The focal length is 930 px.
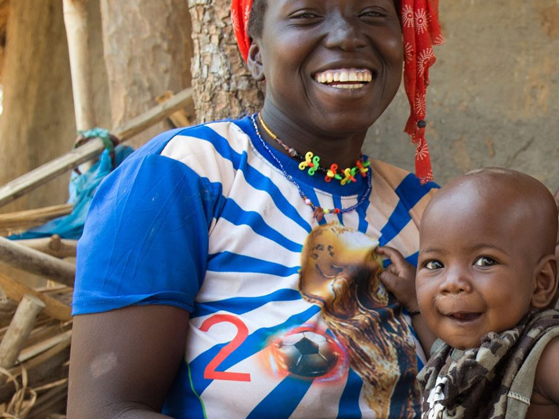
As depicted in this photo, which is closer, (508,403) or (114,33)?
(508,403)

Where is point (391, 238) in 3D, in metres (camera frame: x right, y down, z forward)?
(0.28, 0.07, 2.30)

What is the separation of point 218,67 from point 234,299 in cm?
119

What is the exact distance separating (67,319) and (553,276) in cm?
233

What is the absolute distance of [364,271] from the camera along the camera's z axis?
2.17 metres

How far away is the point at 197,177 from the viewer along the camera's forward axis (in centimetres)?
199

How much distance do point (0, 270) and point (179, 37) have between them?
4.25 ft

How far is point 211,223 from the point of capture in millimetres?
1997

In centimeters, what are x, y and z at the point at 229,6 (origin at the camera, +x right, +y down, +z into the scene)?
(-16, -64, 291)

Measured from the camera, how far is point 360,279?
216 centimetres

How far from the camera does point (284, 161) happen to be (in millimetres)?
2242

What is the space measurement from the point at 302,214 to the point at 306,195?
7cm

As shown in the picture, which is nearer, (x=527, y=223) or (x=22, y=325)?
(x=527, y=223)

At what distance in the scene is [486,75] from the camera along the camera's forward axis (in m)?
3.56

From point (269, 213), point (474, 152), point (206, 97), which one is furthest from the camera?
point (474, 152)

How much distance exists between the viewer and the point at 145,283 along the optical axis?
182 centimetres

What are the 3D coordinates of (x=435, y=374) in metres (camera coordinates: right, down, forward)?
(0.31, 0.33, 1.86)

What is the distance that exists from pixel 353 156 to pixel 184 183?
0.59m

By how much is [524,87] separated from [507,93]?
2.5 inches

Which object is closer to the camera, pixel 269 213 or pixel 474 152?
pixel 269 213

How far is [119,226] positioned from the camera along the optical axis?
6.07 feet

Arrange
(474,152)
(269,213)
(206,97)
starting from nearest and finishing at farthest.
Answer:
(269,213), (206,97), (474,152)

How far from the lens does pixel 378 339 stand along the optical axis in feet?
6.82
